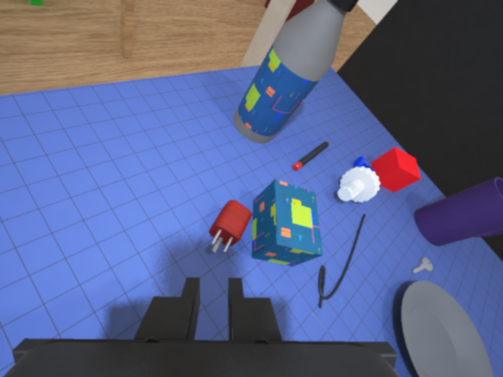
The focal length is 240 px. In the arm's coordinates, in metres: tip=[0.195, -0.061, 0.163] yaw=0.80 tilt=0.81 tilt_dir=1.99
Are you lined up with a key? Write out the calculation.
Key: at (423, 266)
Going straight down, the gripper lands at: (179, 304)
Offset right in the picture ≈ 0.347 m
Offset up in the picture ≈ 0.069 m
Picture right, in the arm's axes = (cos(yaw), sin(yaw)) = (cos(0.80), sin(0.80)) = (0.697, 0.717)
Picture up, in the arm's axes = (-sin(yaw), cos(yaw)) = (-0.717, 0.697)
Move = offset right · picture right + offset up · picture up = 0.347 · (0.697, 0.717) + 0.069 · (-0.717, 0.697) = (0.192, 0.297) m
Target = tip + move = (0.195, -0.061) + (0.192, 0.297) = (0.387, 0.236) m
Distance to move = √(0.192² + 0.297²) = 0.354 m
Lined up (within 0.02 m)? 0.354 ≥ 0.02, so no
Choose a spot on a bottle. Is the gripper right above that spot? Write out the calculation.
Bottle: at (292, 69)
Going straight down, the gripper lands at: (179, 304)
Offset right in the picture ≈ 0.067 m
Offset up in the picture ≈ 0.212 m
Picture right, in the arm's axes = (cos(yaw), sin(yaw)) = (cos(0.80), sin(0.80)) = (0.697, 0.717)
Picture up, in the arm's axes = (-sin(yaw), cos(yaw)) = (-0.717, 0.697)
Move = offset right · picture right + offset up · picture up = 0.067 · (0.697, 0.717) + 0.212 · (-0.717, 0.697) = (-0.105, 0.196) m
Target = tip + move = (0.195, -0.061) + (-0.105, 0.196) = (0.090, 0.135) m
Distance to move = √((-0.105)² + 0.196²) = 0.222 m
Lined up (within 0.02 m)? 0.222 ≥ 0.02, so no
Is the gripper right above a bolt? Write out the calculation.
Bolt: at (358, 184)
Going straight down, the gripper lands at: (179, 304)
Offset right in the picture ≈ 0.216 m
Offset up in the picture ≈ 0.157 m
Picture right, in the arm's axes = (cos(yaw), sin(yaw)) = (cos(0.80), sin(0.80)) = (0.697, 0.717)
Picture up, in the arm's axes = (-sin(yaw), cos(yaw)) = (-0.717, 0.697)
Move = offset right · picture right + offset up · picture up = 0.216 · (0.697, 0.717) + 0.157 · (-0.717, 0.697) = (0.038, 0.264) m
Target = tip + move = (0.195, -0.061) + (0.038, 0.264) = (0.233, 0.203) m
Distance to move = √(0.038² + 0.264²) = 0.267 m
Lined up (within 0.02 m)? 0.267 ≥ 0.02, so no
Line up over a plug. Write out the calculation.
Plug: at (229, 225)
Going straight down, the gripper lands at: (179, 304)
Offset right in the picture ≈ 0.033 m
Offset up in the picture ≈ 0.067 m
Picture right, in the arm's axes = (cos(yaw), sin(yaw)) = (cos(0.80), sin(0.80)) = (0.697, 0.717)
Picture up, in the arm's axes = (-sin(yaw), cos(yaw)) = (-0.717, 0.697)
Move = offset right · picture right + offset up · picture up = 0.033 · (0.697, 0.717) + 0.067 · (-0.717, 0.697) = (-0.025, 0.070) m
Target = tip + move = (0.195, -0.061) + (-0.025, 0.070) = (0.170, 0.009) m
Distance to move = √((-0.025)² + 0.070²) = 0.074 m
Lined up before moving (within 0.02 m)? 0.074 ≥ 0.02, so no
